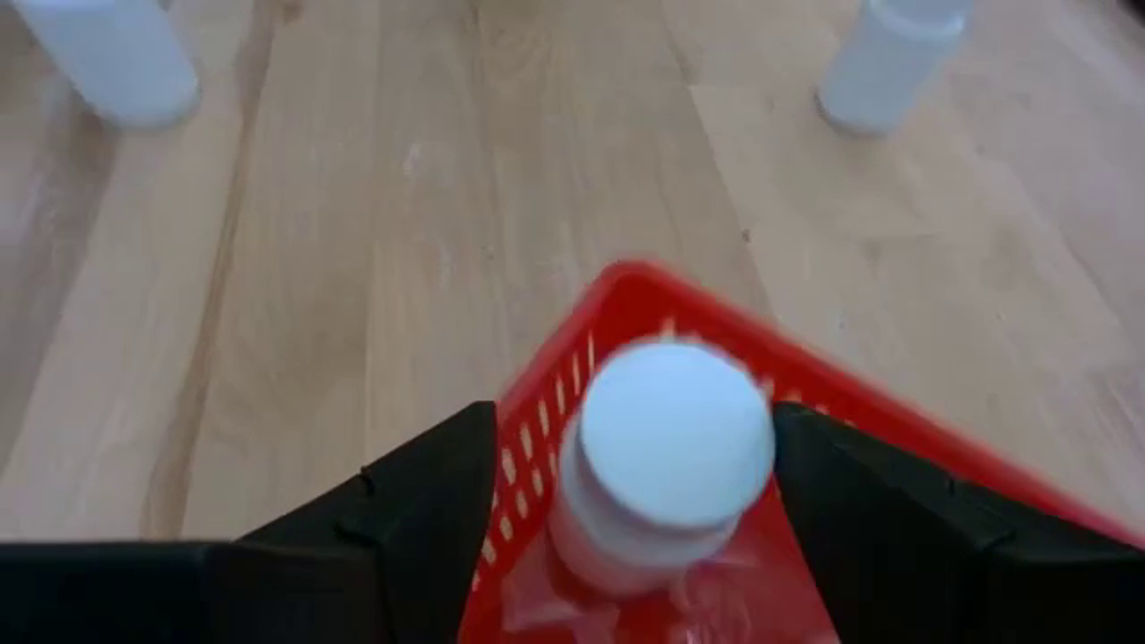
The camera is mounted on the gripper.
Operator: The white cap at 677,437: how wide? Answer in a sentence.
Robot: The physical width of the white cap at 677,437 comes out to 3.5 centimetres.
